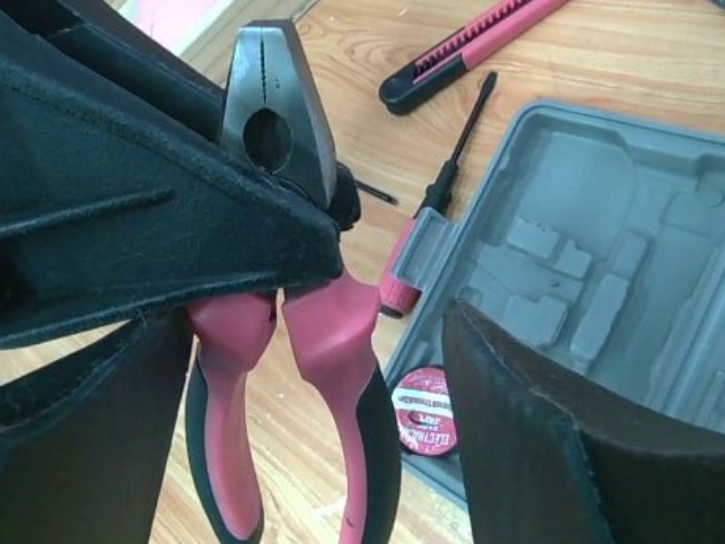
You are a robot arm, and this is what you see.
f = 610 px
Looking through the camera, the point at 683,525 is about 5 cm away.
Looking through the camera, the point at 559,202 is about 32 cm away.
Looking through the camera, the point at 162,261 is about 12 cm away.
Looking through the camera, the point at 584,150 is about 32 cm away.
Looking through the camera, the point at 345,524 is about 16 cm away.
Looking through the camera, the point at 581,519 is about 7 cm away.
